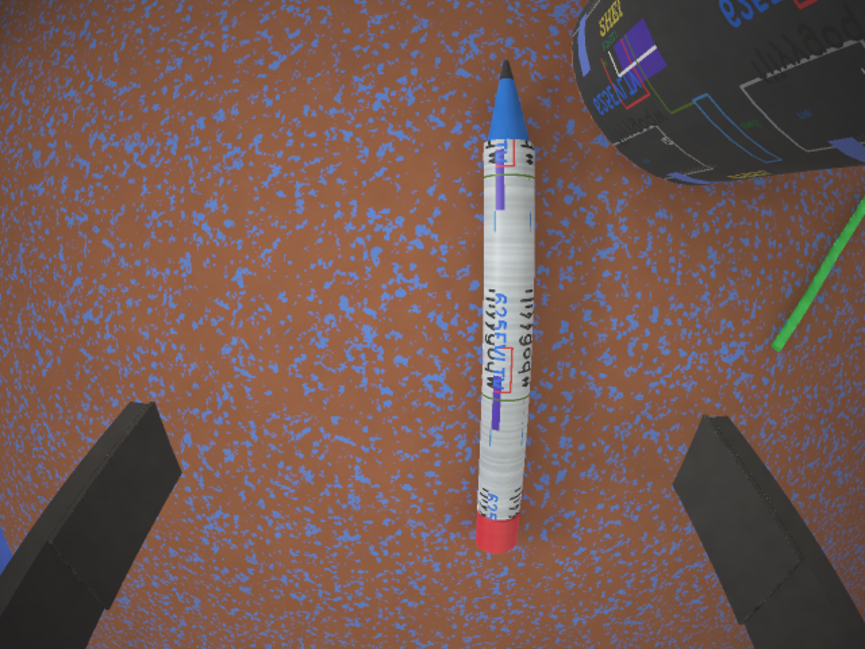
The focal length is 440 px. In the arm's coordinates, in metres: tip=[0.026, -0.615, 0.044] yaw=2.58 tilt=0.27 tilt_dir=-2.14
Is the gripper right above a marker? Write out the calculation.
Marker: pixel (506, 318)
Where the gripper would land: (429, 379)
Error right in the picture ≈ 0.018 m
Error up in the picture ≈ 0.020 m
Picture right, in the arm's axes = (cos(yaw), sin(yaw)) = (cos(2.58), sin(2.58)) = (-0.846, 0.533)
Picture up, in the arm's axes = (-sin(yaw), cos(yaw)) = (-0.533, -0.846)
Move = error right · picture right + error up · picture up = 0.018 · (-0.846, 0.533) + 0.020 · (-0.533, -0.846) = (-0.026, -0.007) m
Goal = tip + move = (0.026, -0.615) + (-0.026, -0.007) = (0.000, -0.622) m
Length of the move = √((-0.026)² + (-0.007)²) = 0.027 m
Lined up (within 0.02 m)? 0.027 ≥ 0.02, so no
